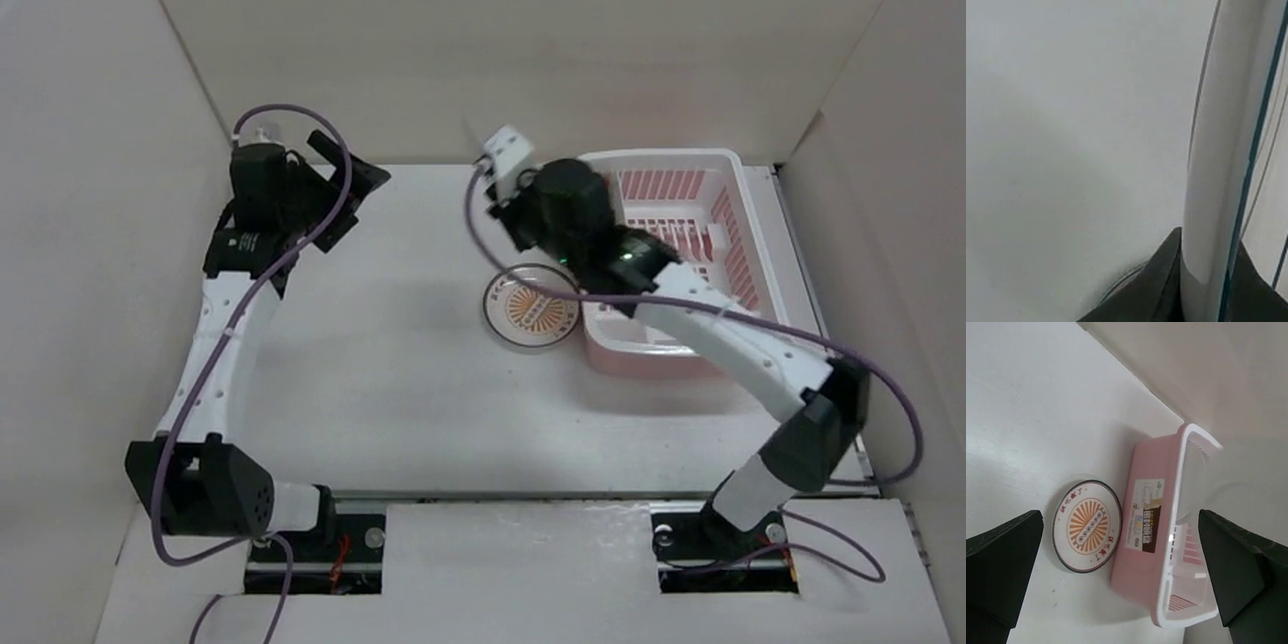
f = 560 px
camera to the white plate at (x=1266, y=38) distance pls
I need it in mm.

about 95 millimetres

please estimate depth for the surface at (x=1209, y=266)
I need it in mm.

about 106 millimetres

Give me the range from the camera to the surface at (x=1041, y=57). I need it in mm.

about 496 millimetres

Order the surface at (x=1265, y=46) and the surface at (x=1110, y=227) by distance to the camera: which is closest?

the surface at (x=1265, y=46)

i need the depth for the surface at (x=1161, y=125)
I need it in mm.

about 490 millimetres

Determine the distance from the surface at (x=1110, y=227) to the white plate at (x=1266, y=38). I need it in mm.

about 367 millimetres

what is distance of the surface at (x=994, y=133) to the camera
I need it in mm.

about 466 millimetres

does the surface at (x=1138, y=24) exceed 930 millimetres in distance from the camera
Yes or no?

no

